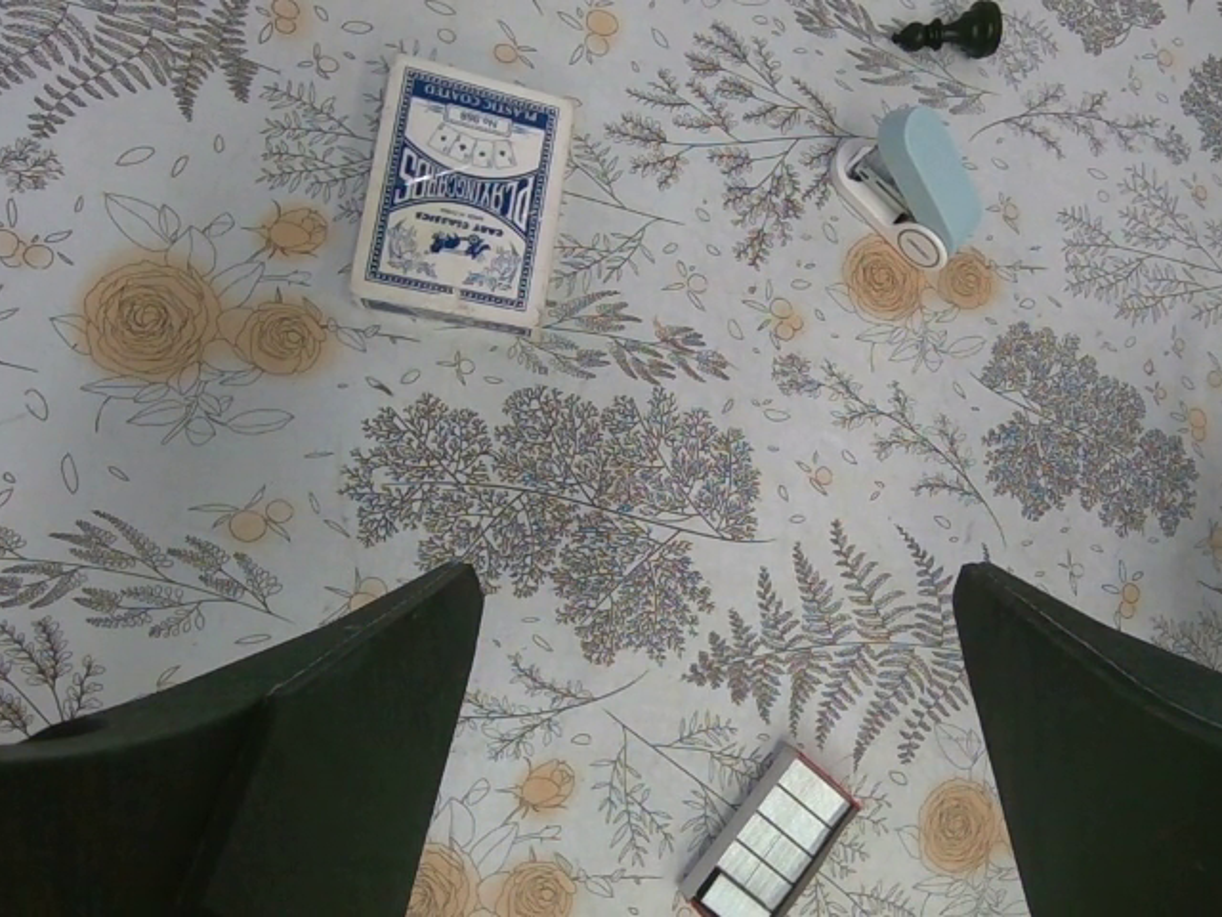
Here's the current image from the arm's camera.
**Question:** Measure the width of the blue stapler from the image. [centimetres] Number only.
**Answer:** 4.7

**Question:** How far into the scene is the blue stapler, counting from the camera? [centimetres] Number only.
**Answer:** 32.7

